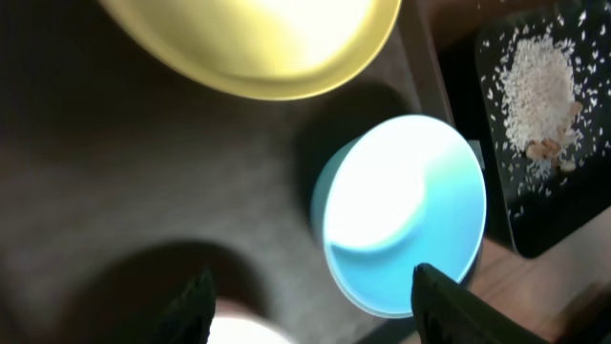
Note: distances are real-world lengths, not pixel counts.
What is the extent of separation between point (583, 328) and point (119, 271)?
0.469m

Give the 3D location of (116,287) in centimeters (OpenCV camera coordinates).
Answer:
(-10.7, 6.4, 17.1)

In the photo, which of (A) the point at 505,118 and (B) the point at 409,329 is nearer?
(B) the point at 409,329

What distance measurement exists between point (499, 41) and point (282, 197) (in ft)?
0.756

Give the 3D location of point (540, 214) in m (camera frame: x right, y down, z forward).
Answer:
(0.225, 0.040, 0.296)

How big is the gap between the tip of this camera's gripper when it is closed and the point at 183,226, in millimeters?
113

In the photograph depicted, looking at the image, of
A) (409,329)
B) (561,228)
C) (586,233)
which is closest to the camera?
(409,329)

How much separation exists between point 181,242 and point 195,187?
0.033 meters

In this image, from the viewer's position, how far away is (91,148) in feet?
0.533

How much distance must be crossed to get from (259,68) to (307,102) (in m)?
0.038

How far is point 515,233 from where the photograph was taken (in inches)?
10.70

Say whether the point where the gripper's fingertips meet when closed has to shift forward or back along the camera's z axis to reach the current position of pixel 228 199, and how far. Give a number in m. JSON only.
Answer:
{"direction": "forward", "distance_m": 0.096}

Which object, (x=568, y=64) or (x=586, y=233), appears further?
(x=586, y=233)

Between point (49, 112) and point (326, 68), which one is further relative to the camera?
point (326, 68)

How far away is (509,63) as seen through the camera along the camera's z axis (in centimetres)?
27.0

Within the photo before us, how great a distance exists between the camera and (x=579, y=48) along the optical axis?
0.306 m

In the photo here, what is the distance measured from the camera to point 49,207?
0.157 meters

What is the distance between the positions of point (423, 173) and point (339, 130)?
0.068 m

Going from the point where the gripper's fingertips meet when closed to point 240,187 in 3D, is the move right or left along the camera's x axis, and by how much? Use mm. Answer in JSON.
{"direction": "left", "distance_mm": 41}

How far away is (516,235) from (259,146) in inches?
9.34

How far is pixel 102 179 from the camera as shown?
165 millimetres

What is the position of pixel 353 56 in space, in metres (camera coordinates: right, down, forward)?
(0.029, -0.075, 0.199)

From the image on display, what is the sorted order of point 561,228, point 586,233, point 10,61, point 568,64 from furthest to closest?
point 586,233 > point 568,64 > point 561,228 > point 10,61

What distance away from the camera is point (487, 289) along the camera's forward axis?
0.286 metres

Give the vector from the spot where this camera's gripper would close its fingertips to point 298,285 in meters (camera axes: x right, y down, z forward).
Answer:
(-0.006, 0.043, 0.117)

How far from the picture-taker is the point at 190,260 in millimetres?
185

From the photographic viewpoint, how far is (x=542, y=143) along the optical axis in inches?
11.61
